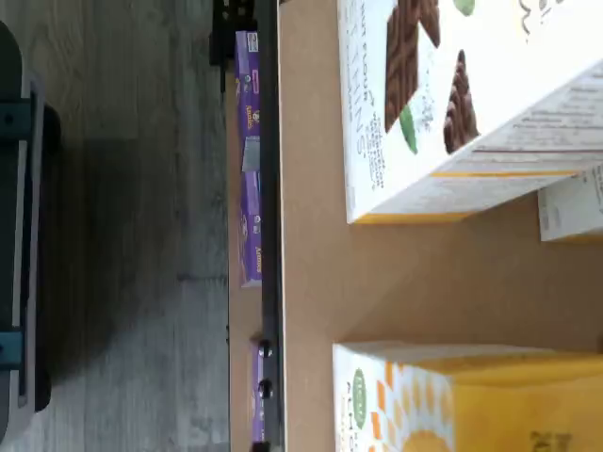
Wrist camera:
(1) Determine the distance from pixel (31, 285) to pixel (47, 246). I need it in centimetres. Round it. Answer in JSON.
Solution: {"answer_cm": 28}
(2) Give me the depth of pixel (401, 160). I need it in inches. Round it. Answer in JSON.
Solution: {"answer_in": 7}
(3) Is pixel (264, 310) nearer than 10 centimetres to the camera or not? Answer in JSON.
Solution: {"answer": false}
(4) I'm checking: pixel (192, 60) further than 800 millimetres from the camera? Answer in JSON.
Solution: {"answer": true}
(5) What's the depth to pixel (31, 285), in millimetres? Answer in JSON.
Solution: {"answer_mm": 659}
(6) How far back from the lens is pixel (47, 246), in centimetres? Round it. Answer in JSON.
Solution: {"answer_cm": 91}
